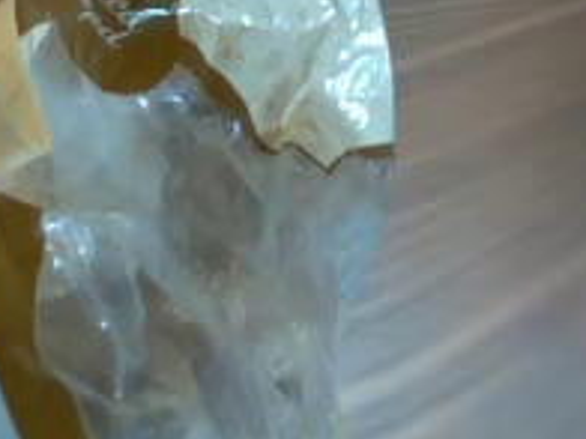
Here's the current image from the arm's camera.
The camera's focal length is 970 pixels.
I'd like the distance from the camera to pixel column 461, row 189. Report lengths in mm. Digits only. 332
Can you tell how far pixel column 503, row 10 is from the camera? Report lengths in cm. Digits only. 32.1
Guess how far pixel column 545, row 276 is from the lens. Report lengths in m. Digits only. 0.405
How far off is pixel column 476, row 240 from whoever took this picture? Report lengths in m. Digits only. 0.350
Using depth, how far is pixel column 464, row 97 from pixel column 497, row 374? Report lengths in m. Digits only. 0.131
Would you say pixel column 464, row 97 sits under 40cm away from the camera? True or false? true
